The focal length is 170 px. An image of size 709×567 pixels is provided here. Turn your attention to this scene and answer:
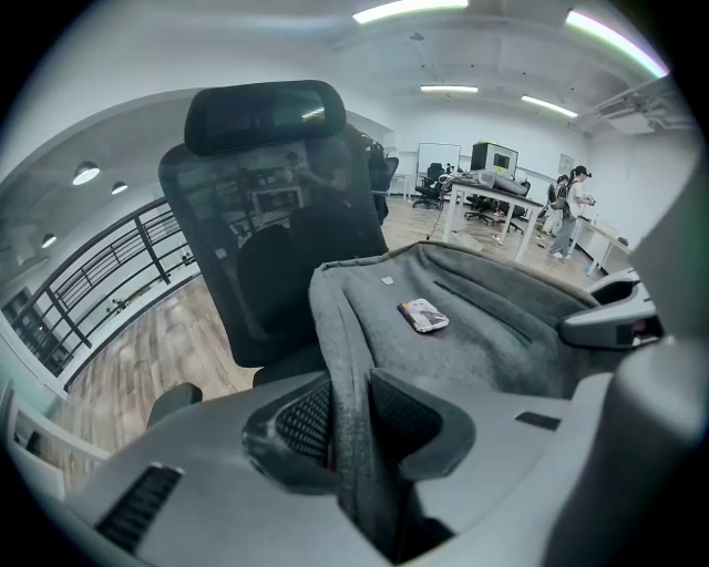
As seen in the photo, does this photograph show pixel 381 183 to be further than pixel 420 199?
No

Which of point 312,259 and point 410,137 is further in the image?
point 410,137

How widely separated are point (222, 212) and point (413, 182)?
18.566 feet

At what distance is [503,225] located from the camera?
2.65m

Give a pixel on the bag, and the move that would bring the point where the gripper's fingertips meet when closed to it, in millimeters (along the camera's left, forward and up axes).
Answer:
[466, 322], offset (-122, 59, 11)

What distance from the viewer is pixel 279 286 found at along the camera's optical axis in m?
0.34

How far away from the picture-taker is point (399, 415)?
0.07 meters

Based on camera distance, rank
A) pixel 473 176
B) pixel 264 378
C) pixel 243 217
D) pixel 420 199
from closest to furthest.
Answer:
1. pixel 243 217
2. pixel 264 378
3. pixel 473 176
4. pixel 420 199

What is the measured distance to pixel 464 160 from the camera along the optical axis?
11.433ft

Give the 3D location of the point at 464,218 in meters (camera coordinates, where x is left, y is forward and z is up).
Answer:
(-2.296, 2.959, 1.395)

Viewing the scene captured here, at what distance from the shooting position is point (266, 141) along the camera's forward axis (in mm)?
274

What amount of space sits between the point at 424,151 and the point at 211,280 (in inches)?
228.00

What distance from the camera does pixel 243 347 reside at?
311 millimetres

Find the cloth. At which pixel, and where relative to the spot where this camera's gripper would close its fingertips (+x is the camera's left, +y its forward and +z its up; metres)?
(348, 410), offset (0.011, -0.020, -0.024)

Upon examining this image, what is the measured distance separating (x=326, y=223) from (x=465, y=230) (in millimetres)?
2869

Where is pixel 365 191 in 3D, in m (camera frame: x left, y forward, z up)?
(-0.030, 0.414, 0.256)

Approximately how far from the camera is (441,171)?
378.2cm

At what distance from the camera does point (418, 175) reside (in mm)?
4315

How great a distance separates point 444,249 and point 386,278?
0.365 ft
